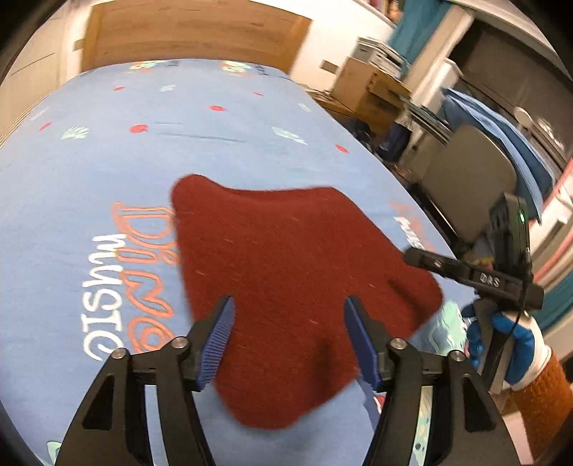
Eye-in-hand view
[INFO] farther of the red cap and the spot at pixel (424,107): Red cap not found.
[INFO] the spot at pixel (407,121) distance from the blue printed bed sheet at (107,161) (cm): 198.7
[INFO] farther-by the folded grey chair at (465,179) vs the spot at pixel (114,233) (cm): 46.6
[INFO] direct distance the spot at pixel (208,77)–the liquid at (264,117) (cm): Not in frame.
